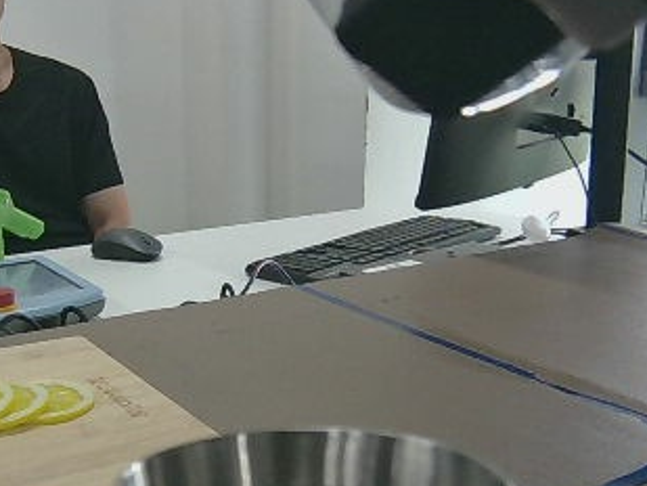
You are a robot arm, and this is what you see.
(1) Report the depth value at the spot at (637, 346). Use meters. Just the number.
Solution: 0.712
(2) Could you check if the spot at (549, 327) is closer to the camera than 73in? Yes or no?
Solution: yes
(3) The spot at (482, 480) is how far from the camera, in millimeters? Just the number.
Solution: 125
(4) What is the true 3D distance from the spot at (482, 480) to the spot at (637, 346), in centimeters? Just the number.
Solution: 62.2
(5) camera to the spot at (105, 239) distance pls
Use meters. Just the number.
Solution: 1.388
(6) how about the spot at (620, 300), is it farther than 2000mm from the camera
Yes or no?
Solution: no
